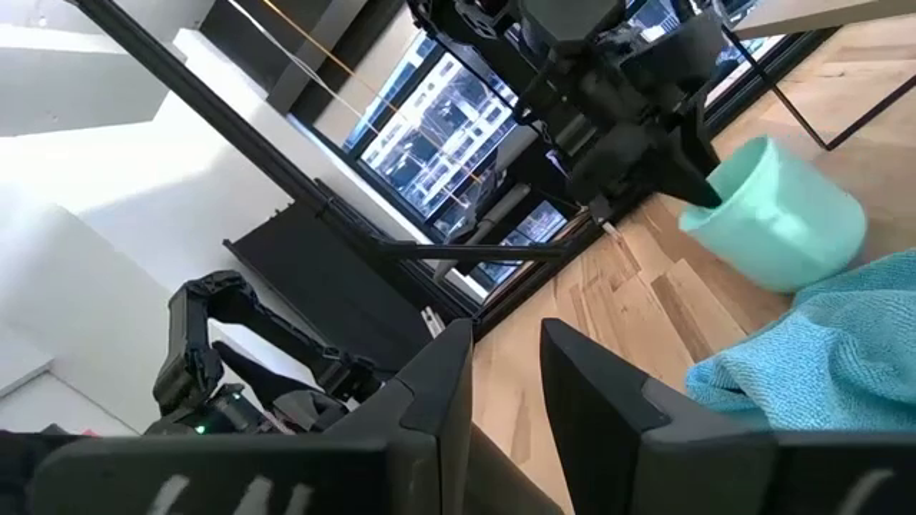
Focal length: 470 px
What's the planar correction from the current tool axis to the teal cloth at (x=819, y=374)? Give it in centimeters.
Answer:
right: 15.6 centimeters, down: 7.2 centimeters
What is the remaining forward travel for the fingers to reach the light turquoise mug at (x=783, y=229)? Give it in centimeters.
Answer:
20.0 centimeters
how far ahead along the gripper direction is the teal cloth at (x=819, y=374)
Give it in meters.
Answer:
0.088 meters
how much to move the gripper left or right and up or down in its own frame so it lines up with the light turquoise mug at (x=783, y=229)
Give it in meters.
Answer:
right: 0.202 meters, down: 0.035 meters
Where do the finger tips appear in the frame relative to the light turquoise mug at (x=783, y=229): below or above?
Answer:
below
